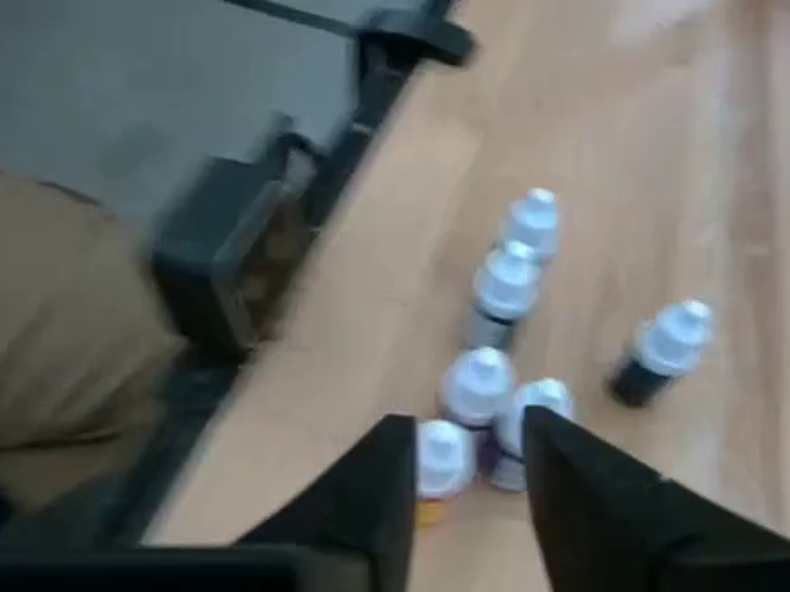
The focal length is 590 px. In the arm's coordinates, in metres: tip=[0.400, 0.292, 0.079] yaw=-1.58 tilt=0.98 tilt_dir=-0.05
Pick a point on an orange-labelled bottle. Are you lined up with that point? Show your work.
Orange-labelled bottle: at (444, 450)
Going straight down, the gripper lands at: (436, 547)
Gap right in the image ~ -0.001 m
Gap up in the image ~ 0.011 m
Image right, in the arm's axes = (cos(yaw), sin(yaw)) = (cos(-1.58), sin(-1.58)) = (-0.009, -1.000)
Image up, in the arm's axes = (-sin(yaw), cos(yaw)) = (1.000, -0.009)
Move = gap right * image right + gap up * image up = -0.001 * (-0.009, -1.000) + 0.011 * (1.000, -0.009) = (0.011, 0.001) m
Target = tip + move = (0.400, 0.292) + (0.011, 0.001) = (0.411, 0.293) m
Distance to move = sqrt(0.011**2 + 0.001**2) = 0.011 m
Lined up (within 0.02 m)? 0.011 < 0.02, so yes
